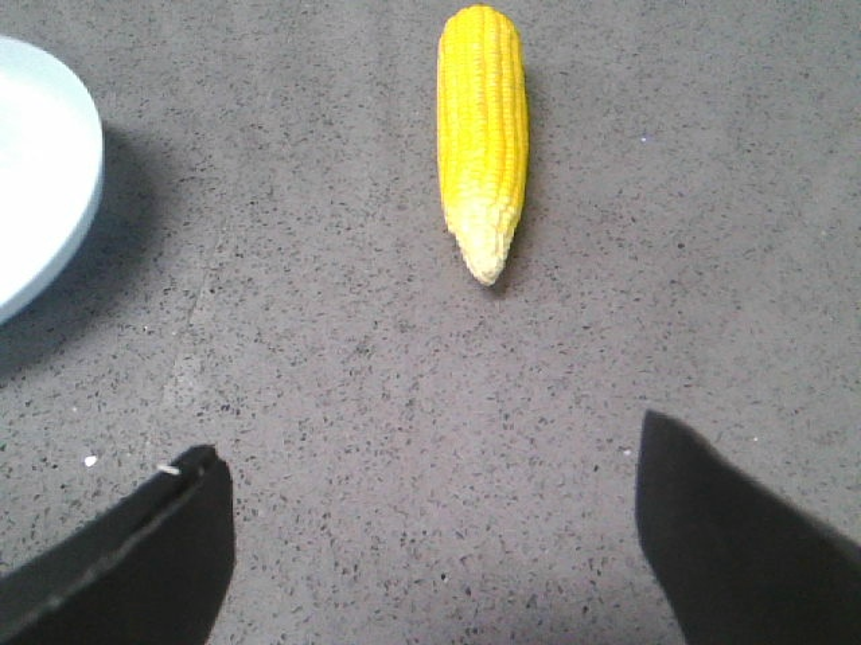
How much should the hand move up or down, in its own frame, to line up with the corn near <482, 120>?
up 42 millimeters

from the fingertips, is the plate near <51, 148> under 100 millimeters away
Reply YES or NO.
NO

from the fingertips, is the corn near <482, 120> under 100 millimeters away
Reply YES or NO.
NO

